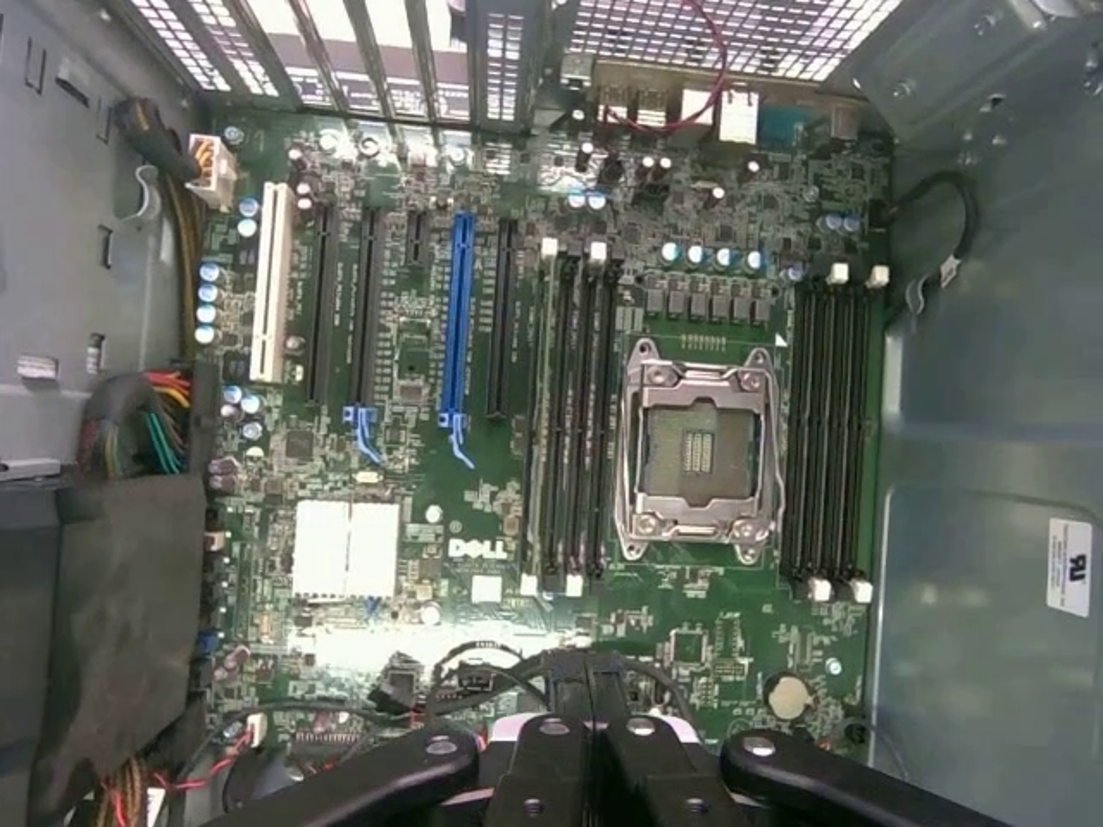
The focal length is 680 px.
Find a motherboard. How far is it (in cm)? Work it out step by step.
Pixel: (548, 379)
Opposite edges: (224, 401), (877, 433)
Span in pixels = √((877 − 224)² + (433 − 401)²) = 654 px
Physical span ≈ 30.9 cm
Depth = focal length × physical span ÷ span in pixels = 680 × 30.9 ÷ 654 = 32.1 cm
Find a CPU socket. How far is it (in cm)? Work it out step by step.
Pixel: (698, 464)
Opposite edges: (699, 541), (701, 363)
Span in pixels = √((701 − 699)² + (541 − 363)²) = 178 px
Physical span ≈ 8.4 cm
Depth = focal length × physical span ÷ span in pixels = 680 × 8.4 ÷ 178 = 32.1 cm
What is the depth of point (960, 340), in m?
0.287
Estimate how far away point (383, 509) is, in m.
0.307
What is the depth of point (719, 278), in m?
0.329
